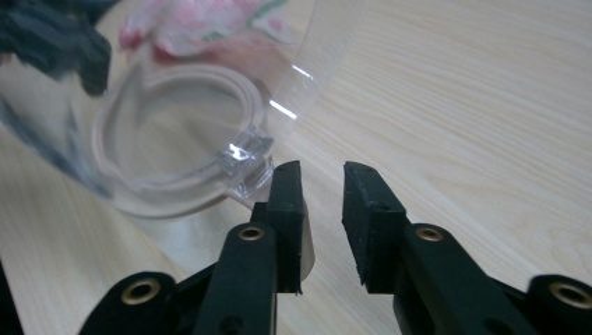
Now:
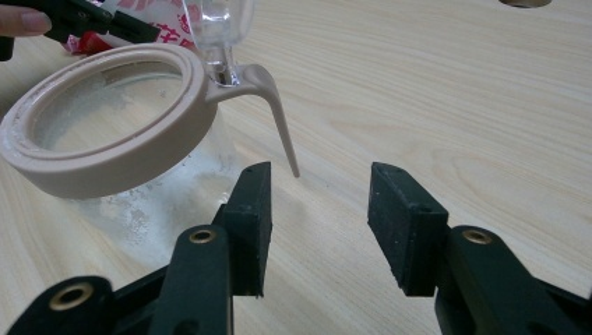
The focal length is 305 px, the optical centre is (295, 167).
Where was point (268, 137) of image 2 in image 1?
hidden
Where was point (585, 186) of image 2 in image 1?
out of view
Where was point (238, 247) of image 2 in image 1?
on the gripper
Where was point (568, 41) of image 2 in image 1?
out of view
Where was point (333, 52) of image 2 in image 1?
[417, 85]
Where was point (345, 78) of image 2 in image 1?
[436, 121]
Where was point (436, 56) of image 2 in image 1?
[535, 105]
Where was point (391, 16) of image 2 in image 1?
[477, 46]
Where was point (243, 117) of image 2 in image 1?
[328, 158]
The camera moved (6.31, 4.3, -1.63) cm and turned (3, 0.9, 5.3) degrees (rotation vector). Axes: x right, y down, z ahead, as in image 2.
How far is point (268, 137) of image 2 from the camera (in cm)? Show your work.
In image 1: hidden, so can't triangulate
Estimated depth ≈ 22.7 cm
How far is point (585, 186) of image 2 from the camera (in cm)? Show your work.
In image 1: out of view, so can't triangulate
Estimated depth ≈ 17.2 cm
